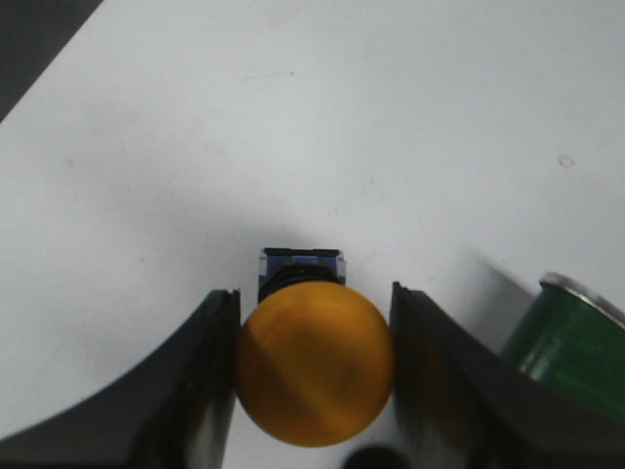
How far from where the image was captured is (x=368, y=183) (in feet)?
0.79

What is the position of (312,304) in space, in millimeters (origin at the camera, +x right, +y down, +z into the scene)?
(0, 21, 108)

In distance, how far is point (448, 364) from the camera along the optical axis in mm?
87

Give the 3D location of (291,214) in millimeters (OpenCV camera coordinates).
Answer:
(-11, 1, 236)

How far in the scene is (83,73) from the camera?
226mm

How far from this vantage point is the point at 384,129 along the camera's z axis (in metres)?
0.24

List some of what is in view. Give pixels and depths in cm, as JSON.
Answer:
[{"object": "green belt roller", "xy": [570, 342], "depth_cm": 17.6}, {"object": "white bench", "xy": [323, 116], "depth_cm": 23.9}, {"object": "yellow button", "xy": [315, 363], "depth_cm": 10.7}]

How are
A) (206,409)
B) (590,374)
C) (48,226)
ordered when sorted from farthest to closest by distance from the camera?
(48,226) > (590,374) > (206,409)

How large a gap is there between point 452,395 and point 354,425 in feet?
0.11

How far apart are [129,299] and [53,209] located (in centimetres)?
5.4

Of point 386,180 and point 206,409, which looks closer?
point 206,409

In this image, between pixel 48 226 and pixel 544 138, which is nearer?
pixel 48 226

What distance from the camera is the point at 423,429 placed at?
98 millimetres

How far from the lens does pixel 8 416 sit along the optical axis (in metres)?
0.22

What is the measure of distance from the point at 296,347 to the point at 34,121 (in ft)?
0.61

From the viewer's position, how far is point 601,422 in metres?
0.07

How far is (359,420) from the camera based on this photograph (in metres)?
0.11
